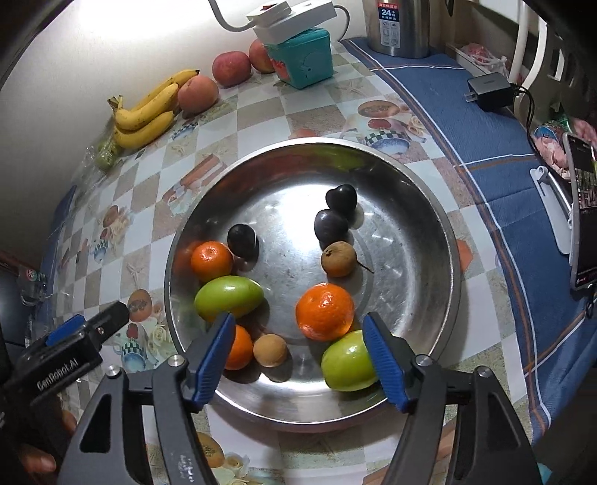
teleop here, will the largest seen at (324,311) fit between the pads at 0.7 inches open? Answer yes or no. No.
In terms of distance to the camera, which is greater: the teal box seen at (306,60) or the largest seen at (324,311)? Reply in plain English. Between the largest seen at (324,311) and the teal box seen at (306,60), the one that lies farther from the camera is the teal box.
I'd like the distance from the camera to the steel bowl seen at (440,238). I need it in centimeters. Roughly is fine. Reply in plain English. The camera is separated from the steel bowl seen at (440,238) by 14 centimeters.
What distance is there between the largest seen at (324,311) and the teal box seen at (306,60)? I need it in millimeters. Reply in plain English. The largest seen at (324,311) and the teal box seen at (306,60) are 313 millimeters apart.
